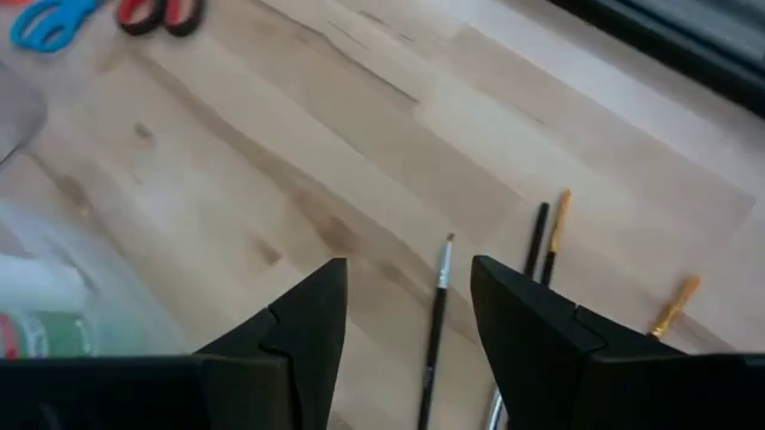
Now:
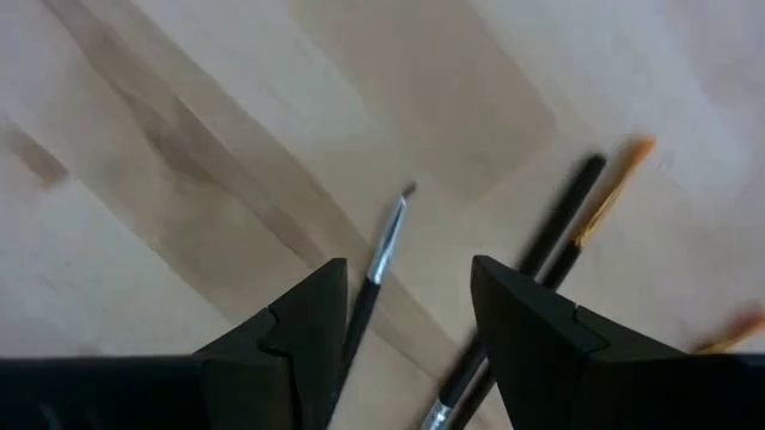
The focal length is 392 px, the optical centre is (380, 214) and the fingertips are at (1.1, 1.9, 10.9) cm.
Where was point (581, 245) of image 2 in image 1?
[554, 250]
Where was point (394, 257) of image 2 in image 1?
[449, 275]
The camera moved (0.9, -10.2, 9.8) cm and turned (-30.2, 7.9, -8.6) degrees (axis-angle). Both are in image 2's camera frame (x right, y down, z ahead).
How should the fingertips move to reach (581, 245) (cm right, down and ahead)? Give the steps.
In image 1: (554, 250)
Lens distortion: small
Corrected for the turn = (554, 250) rotated by (30.2, -7.9, 8.6) degrees = (511, 60)
Parallax in y = 60 - 245 = -185 px
Pixels from centre = 60 - 214 = -154 px
Depth = (focal length * move down - pixels from centre * move ahead) / parallax = (392 * (-10.2) - (-154) * 9.8) / (-185) = (-3998.4 - (-1509.2)) / (-185) = -2489.2 / (-185) = 13.5 cm
Right of the camera = (x - centre x) * depth / focal length = (581 - 380) * 13.5 / 392 = 6.9 cm
Down from the camera = (y - centre y) * depth / focal length = (245 - 214) * 13.5 / 392 = 1.1 cm
Offset = (right, down, depth) - fingertips = (6.9, 1.1, 13.5) - (1.1, 1.9, 10.9) = (5.8, -0.8, 2.6) cm
Between the fingers? no
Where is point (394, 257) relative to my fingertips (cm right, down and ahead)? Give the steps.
In image 1: (449, 275)
Lens distortion: small
Corrected for the turn = (449, 275) rotated by (30.2, -7.9, 8.6) degrees = (401, 68)
Parallax in y = 68 - 257 = -189 px
Pixels from centre = 68 - 214 = -146 px
Depth = (focal length * move down - pixels from centre * move ahead) / parallax = (392 * (-10.2) - (-146) * 9.8) / (-189) = (-3998.4 - (-1430.8)) / (-189) = -2567.6 / (-189) = 13.6 cm
Right of the camera = (x - centre x) * depth / focal length = (394 - 380) * 13.6 / 392 = 0.5 cm
Down from the camera = (y - centre y) * depth / focal length = (257 - 214) * 13.6 / 392 = 1.5 cm
Offset = (right, down, depth) - fingertips = (0.5, 1.5, 13.6) - (1.1, 1.9, 10.9) = (-0.6, -0.4, 2.7) cm
Between the fingers? no
